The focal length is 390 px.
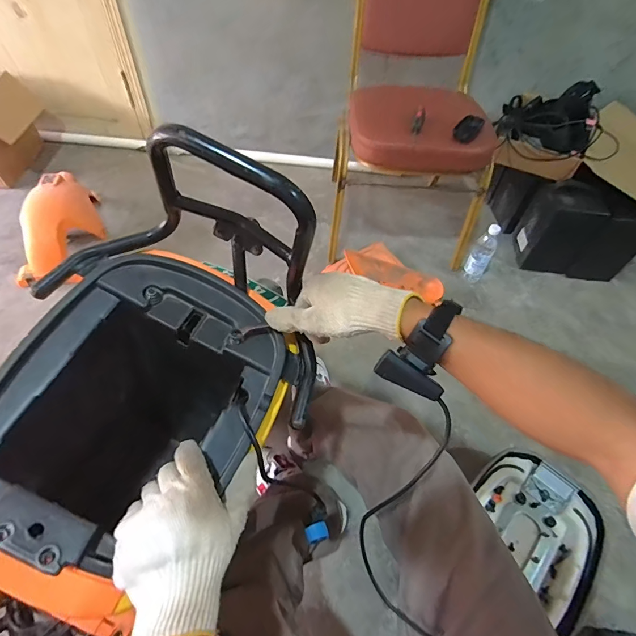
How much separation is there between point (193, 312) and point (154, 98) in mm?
1490

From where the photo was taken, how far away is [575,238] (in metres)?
1.27

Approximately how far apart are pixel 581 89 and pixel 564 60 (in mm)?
176

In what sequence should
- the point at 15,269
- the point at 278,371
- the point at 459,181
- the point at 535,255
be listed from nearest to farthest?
the point at 278,371 < the point at 15,269 < the point at 535,255 < the point at 459,181

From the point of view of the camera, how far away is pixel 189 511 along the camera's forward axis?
33.2 cm

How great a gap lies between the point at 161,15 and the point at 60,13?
1.154 feet

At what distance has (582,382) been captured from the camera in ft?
1.02

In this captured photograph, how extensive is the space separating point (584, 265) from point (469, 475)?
0.88 meters

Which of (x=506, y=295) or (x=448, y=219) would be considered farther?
(x=448, y=219)

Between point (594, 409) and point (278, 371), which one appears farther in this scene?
point (278, 371)

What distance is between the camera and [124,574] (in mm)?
319

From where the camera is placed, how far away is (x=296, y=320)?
0.42 m

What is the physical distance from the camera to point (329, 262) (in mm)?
1345

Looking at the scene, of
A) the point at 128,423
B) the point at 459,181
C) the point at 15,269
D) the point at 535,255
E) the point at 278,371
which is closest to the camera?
the point at 278,371

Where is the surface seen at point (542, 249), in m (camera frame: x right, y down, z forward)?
(0.796, -0.242, 1.365)

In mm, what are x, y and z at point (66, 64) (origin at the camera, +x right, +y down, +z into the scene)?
(-951, -957, 1454)

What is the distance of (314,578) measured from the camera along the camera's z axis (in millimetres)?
809

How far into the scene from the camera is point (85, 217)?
51.40 inches

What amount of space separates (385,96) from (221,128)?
82.6 cm

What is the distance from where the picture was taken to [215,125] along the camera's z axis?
5.415ft

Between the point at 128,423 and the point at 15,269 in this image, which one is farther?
the point at 15,269

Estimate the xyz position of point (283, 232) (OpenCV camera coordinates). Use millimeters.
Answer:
(-135, -330, 1491)

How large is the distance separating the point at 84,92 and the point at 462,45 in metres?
1.42
